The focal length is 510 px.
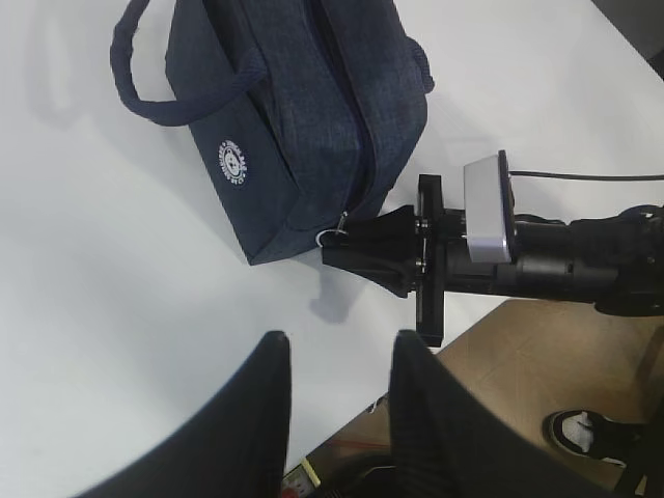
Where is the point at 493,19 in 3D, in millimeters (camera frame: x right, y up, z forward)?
(210, 279, 672)

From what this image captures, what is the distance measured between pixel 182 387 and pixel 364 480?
82.2 cm

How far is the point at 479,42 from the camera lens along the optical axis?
0.646 meters

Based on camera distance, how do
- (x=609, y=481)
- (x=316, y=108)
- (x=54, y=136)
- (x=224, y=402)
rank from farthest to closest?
1. (x=609, y=481)
2. (x=54, y=136)
3. (x=316, y=108)
4. (x=224, y=402)

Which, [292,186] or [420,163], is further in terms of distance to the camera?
[420,163]

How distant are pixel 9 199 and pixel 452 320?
0.392 metres

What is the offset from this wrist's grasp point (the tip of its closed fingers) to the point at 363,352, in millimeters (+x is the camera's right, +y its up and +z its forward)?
(25, -72, 321)

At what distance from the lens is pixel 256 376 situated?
94 mm

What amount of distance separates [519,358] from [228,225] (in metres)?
1.116

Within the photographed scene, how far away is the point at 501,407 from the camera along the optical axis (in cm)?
127.7

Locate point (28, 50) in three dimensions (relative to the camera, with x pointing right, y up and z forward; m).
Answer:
(-0.280, 0.168, 0.474)

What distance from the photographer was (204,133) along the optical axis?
418 mm

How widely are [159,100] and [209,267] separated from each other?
0.173 m

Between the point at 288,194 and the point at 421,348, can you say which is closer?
the point at 421,348

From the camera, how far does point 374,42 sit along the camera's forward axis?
326 millimetres

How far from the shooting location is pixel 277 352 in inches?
4.10

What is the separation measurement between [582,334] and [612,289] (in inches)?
50.49

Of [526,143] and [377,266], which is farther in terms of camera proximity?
[526,143]

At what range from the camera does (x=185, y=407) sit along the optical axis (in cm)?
38.7

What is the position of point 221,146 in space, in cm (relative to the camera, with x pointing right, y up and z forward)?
(-8.5, 6.6, 39.1)

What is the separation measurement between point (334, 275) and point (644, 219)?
9.82 inches

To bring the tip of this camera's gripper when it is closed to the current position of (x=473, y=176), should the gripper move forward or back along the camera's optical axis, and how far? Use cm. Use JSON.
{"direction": "forward", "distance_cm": 16.6}

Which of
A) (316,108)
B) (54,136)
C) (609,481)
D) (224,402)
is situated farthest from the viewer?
(609,481)

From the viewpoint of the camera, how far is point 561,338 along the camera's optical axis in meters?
1.404

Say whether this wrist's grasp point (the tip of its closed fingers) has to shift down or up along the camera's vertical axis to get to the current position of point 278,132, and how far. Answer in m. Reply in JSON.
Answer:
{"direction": "up", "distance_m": 0.093}

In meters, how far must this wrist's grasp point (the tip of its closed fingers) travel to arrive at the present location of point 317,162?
0.209

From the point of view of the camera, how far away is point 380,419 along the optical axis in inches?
46.62
